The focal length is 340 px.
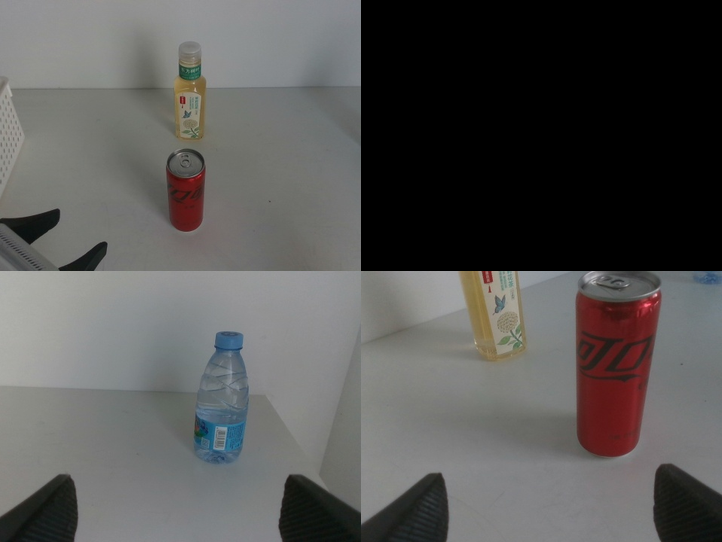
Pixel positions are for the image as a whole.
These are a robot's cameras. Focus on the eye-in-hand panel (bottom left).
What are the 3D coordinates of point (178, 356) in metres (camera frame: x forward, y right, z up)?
(0.634, -0.004, 0.092)

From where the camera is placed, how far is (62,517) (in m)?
0.10

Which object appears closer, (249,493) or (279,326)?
(249,493)

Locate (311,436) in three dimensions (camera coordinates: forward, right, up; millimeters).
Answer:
(729, 274, -64)

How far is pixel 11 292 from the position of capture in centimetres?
56.1

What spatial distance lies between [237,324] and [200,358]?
8.9 centimetres

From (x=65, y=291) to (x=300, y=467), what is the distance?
1.503 ft

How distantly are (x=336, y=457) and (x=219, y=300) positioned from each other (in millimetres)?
384

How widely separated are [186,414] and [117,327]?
0.20 m

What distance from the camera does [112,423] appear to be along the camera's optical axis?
1.770 ft

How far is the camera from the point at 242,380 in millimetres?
411

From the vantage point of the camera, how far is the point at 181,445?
19.55 inches

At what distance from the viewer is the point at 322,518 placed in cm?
9.3

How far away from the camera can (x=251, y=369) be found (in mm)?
653

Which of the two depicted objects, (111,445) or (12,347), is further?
(12,347)

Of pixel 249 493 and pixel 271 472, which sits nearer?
pixel 249 493

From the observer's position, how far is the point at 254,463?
1.532ft
